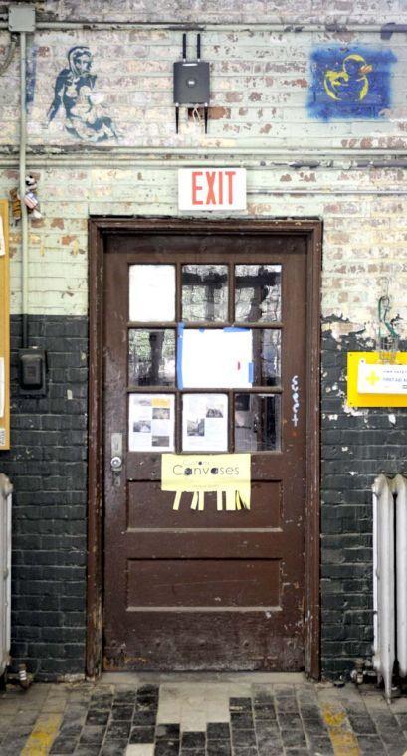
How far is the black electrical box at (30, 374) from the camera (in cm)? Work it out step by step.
Edges: (32, 348), (33, 395)
Physical size: about 26.5 cm
Size in pixels = sqrt((33 - 32)^2 + (395 - 348)^2) = 47 px
Focal length: about 760 px
Depth = focal length * physical size / size in pixels = 760 * 26.5 / 47 = 428.5 cm
